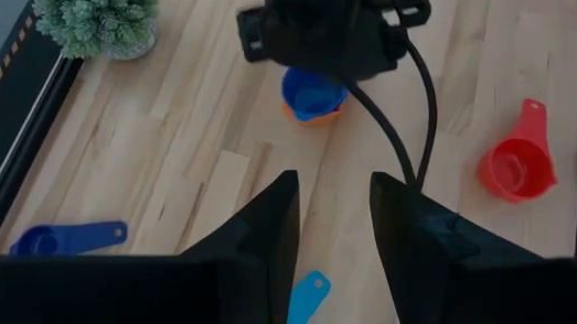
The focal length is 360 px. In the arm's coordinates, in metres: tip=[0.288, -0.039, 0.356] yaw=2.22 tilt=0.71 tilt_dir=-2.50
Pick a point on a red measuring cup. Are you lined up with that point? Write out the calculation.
Red measuring cup: pixel (515, 168)
Where the gripper would land if it went straight down: (317, 246)
Error right in the image ≈ 0.260 m
Error up in the image ≈ 0.094 m
Image right, in the arm's axes = (cos(yaw), sin(yaw)) = (cos(2.22), sin(2.22)) = (-0.605, 0.797)
Image up, in the arm's axes = (-sin(yaw), cos(yaw)) = (-0.797, -0.605)
Move = error right × image right + error up × image up = 0.260 × (-0.605, 0.797) + 0.094 × (-0.797, -0.605) = (-0.232, 0.150) m
Target = tip + move = (0.288, -0.039) + (-0.232, 0.150) = (0.056, 0.111) m
Length of the move = √((-0.232)² + 0.150²) = 0.276 m
Lined up (within 0.02 m)? 0.276 ≥ 0.02, so no
